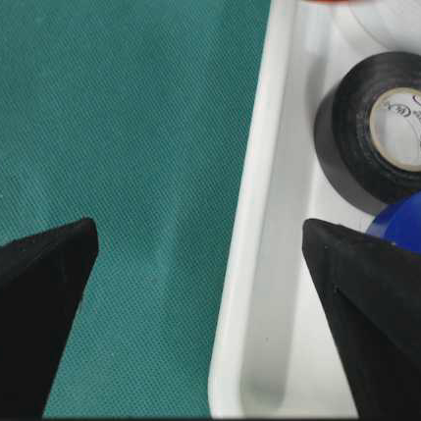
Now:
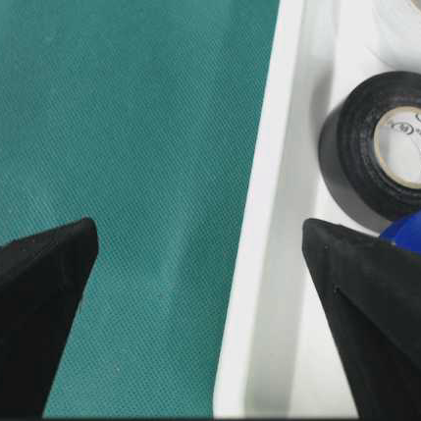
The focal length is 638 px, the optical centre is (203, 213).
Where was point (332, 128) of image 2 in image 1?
[327, 109]
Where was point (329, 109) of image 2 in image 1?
[324, 89]
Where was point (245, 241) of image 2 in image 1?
[240, 226]
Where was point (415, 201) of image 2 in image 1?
[411, 184]
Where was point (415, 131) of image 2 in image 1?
[412, 113]
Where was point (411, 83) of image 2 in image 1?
[408, 64]
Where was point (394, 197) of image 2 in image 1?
[390, 180]
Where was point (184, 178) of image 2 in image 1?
[177, 161]
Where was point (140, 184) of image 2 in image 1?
[134, 168]
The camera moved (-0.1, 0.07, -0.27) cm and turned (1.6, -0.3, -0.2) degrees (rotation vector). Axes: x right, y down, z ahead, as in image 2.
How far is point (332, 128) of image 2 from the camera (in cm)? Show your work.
Same point in image 1: (327, 109)
Lens distortion: small
Without the rotation = (327, 109) rotated by (-1.6, 0.3, 0.2) degrees = (330, 128)
Shift in x = 330 - 332 = -2 px, too small to triangulate
Estimated depth: about 27.4 cm
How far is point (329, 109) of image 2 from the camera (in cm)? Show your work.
Same point in image 1: (324, 89)
Lens distortion: small
Without the rotation = (324, 89) rotated by (-1.6, 0.3, 0.2) degrees = (327, 108)
Shift in x = 327 - 329 = -2 px, too small to triangulate
Estimated depth: about 29.1 cm
